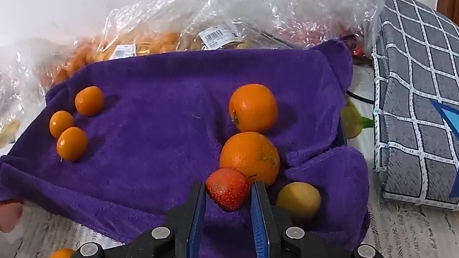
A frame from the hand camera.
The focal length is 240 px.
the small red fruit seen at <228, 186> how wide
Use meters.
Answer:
Somewhere near 0.022 metres.
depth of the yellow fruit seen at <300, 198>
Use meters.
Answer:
0.129 metres or so.
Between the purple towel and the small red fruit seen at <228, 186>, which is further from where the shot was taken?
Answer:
The purple towel is more distant.
